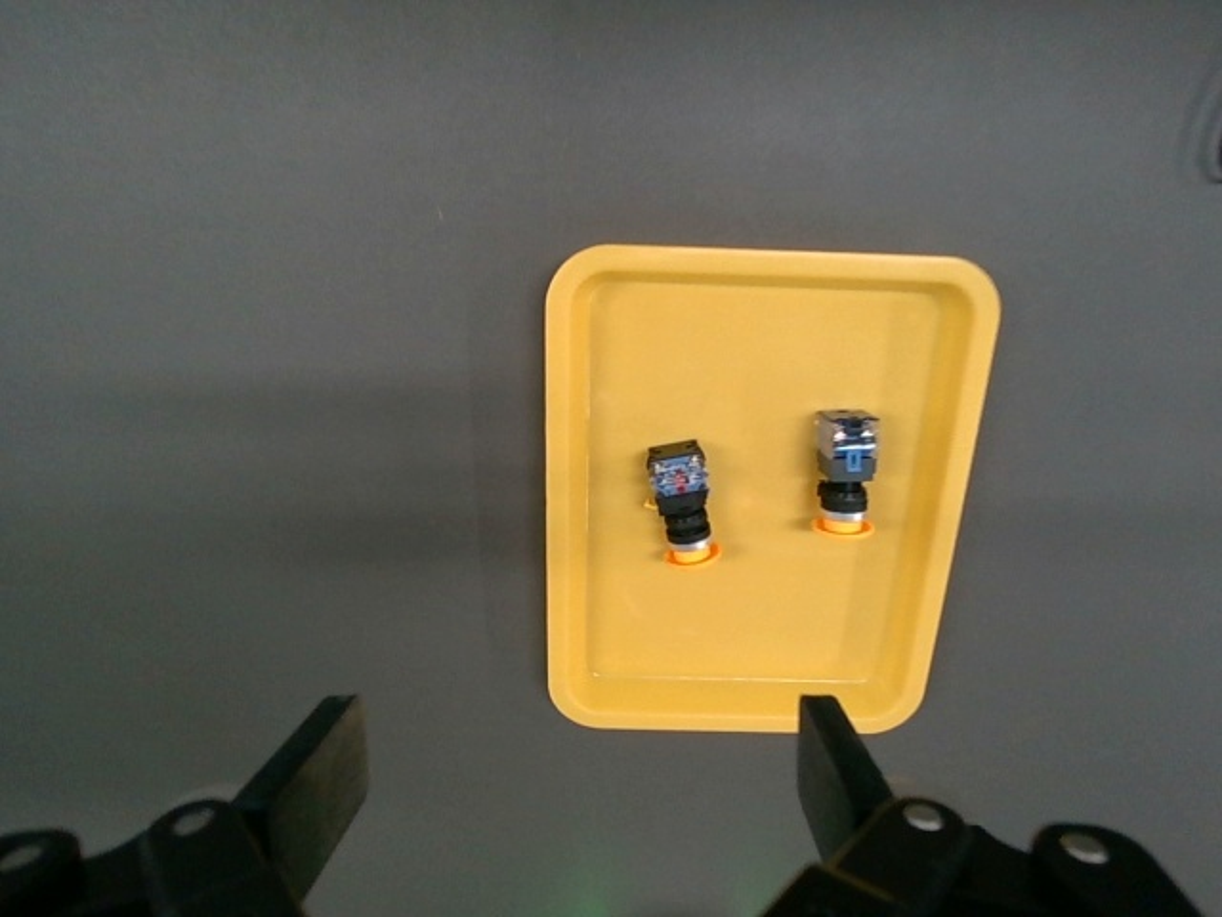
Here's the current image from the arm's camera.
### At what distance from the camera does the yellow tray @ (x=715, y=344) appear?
From where the picture was taken, the yellow tray @ (x=715, y=344) is about 46.3 centimeters away.

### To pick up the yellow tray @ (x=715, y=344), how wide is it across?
The true width of the yellow tray @ (x=715, y=344) is 26.5 centimeters.

